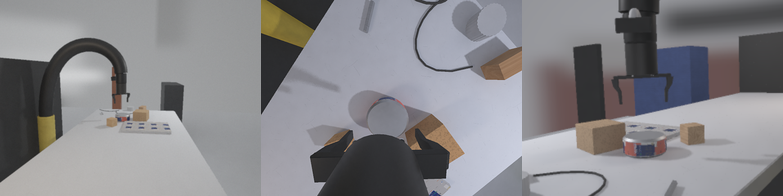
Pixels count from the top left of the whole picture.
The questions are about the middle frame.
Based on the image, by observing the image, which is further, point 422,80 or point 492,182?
point 492,182

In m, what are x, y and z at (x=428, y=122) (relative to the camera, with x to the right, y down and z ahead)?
(0.078, 0.051, 0.210)

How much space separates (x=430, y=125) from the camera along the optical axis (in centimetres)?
19.8

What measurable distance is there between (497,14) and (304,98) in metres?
0.40

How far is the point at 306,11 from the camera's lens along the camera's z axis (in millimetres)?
434

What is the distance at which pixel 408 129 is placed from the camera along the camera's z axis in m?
0.24

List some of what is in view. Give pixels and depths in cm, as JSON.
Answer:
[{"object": "block", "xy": [503, 65], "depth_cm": 17.6}, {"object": "can", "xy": [387, 117], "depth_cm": 19.5}, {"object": "box", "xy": [434, 134], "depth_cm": 18.3}, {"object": "cap", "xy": [486, 22], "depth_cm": 17.2}]

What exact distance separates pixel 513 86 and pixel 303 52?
45.3 centimetres

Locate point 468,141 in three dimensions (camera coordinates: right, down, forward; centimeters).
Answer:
(18.7, 10.6, 24.5)

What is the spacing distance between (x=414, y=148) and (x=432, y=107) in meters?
0.10

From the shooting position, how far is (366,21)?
0.19 metres

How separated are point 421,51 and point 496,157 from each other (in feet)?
1.05

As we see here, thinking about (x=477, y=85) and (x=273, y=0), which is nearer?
(x=477, y=85)

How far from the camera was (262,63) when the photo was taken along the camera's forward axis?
0.43 m

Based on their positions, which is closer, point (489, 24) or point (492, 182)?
point (489, 24)

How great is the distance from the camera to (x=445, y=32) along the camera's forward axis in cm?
19.9

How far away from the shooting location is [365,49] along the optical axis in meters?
0.20

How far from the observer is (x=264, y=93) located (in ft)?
1.76
